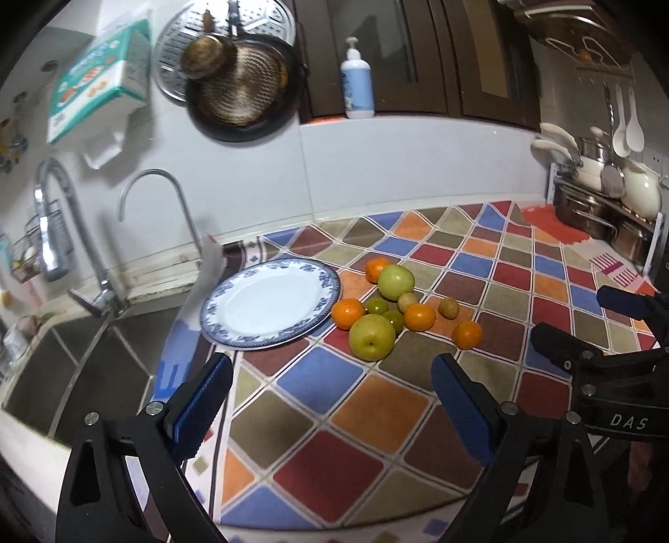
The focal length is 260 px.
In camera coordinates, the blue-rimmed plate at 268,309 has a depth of 36 centimeters.
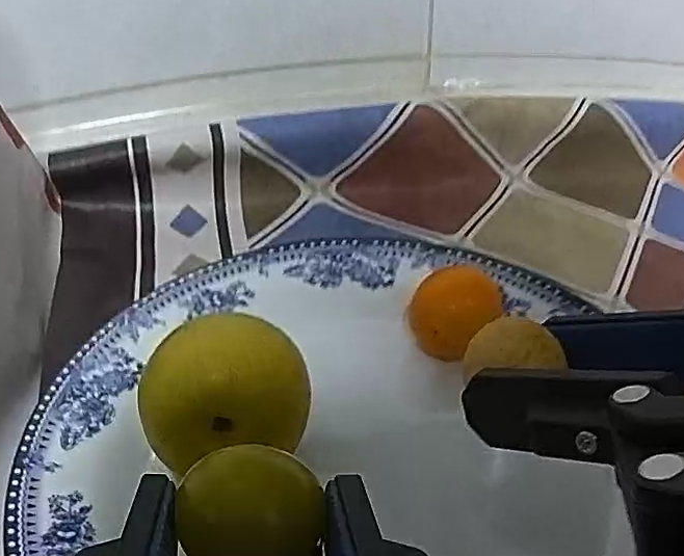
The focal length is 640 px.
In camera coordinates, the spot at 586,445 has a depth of 11 centimeters.
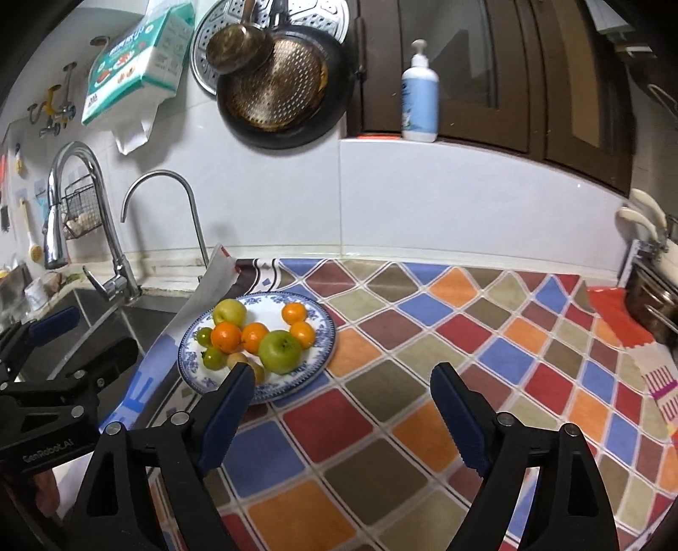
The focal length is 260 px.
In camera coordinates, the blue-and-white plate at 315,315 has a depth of 37 centimeters.
